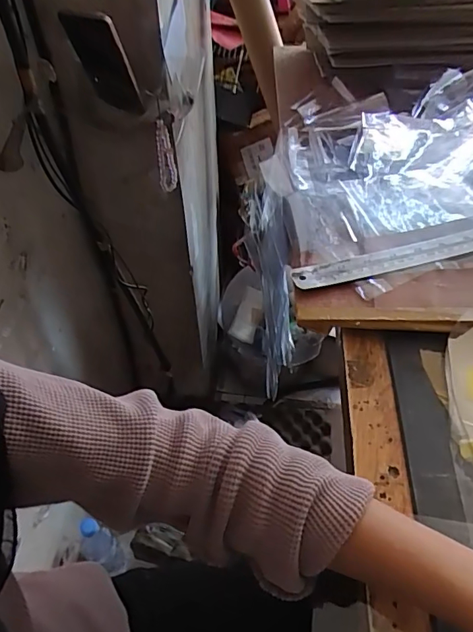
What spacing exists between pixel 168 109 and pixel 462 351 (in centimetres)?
58.6

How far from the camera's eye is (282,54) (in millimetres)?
928

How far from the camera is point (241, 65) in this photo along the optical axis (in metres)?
1.30

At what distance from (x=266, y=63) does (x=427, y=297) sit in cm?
75.0

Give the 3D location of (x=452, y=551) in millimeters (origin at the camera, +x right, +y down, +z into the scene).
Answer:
(113, 123, 249)

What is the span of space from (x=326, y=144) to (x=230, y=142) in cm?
77.9

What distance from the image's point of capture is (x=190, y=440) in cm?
28.9

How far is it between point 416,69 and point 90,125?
515 mm

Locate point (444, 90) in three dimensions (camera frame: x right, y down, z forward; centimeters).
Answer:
(27.9, -30.1, 65.0)

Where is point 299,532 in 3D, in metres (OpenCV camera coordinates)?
(0.034, 0.117, 0.257)

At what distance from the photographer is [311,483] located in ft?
0.88

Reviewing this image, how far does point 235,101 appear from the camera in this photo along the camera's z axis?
146.0cm

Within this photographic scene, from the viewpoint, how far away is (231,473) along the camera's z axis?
0.910 feet

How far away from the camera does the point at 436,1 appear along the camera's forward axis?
0.67 m

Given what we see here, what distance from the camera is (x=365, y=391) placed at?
37.2 centimetres

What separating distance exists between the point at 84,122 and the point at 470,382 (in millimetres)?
681

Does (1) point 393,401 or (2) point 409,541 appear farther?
(1) point 393,401

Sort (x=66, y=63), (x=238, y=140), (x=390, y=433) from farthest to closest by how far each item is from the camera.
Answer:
(x=238, y=140) → (x=66, y=63) → (x=390, y=433)

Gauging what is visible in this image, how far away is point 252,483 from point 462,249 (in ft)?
1.01

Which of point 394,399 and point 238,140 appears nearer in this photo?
point 394,399

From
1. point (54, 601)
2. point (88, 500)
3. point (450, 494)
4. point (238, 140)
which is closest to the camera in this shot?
point (88, 500)

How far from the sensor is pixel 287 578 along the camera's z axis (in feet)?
0.91
